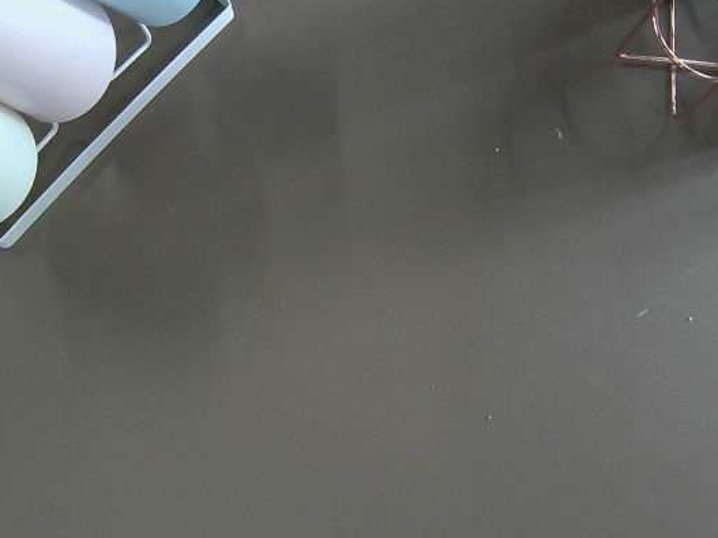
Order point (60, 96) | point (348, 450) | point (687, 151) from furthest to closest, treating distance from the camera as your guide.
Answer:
point (687, 151), point (348, 450), point (60, 96)

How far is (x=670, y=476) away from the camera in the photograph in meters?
0.41

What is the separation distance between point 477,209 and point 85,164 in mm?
269

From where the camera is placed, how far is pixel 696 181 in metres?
0.45

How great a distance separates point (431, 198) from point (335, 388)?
0.14 meters

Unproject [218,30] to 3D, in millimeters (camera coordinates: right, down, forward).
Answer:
(-99, -168, 451)

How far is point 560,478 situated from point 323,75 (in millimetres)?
318

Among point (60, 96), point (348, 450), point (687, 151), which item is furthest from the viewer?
point (687, 151)

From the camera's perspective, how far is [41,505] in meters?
0.40

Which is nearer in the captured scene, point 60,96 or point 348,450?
point 60,96

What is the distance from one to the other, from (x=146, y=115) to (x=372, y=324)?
0.699ft

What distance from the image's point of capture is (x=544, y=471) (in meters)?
0.41

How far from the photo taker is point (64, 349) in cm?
41.3

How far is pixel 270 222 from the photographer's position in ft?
1.42

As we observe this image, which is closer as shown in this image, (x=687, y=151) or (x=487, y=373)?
(x=487, y=373)

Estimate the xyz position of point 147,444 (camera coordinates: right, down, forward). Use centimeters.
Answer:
(-13.5, 11.2, 40.4)

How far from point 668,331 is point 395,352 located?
0.19m

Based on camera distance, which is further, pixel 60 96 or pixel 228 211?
pixel 228 211

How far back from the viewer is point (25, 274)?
42.0 centimetres

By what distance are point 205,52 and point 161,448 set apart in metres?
0.27

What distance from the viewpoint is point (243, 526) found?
1.305 ft

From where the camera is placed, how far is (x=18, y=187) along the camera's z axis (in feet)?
1.11

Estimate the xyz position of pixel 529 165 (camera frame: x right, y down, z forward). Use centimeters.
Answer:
(11.9, -7.3, 44.5)
